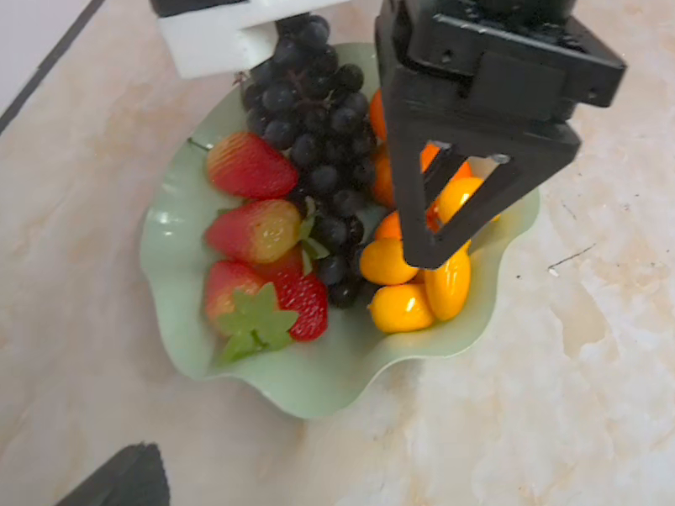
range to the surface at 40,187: 18.9 in
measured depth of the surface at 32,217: 18.4 in
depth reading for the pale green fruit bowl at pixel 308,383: 11.9 in
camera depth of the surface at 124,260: 16.7 in
